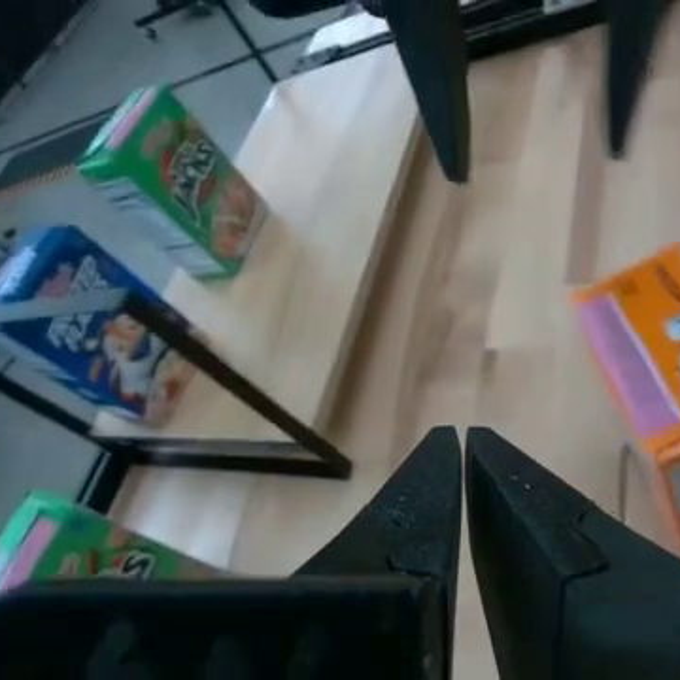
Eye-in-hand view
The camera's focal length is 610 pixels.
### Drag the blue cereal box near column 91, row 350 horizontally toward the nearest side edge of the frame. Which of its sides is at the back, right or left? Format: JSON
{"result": "right"}

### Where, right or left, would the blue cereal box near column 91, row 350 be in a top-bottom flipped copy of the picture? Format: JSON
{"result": "left"}

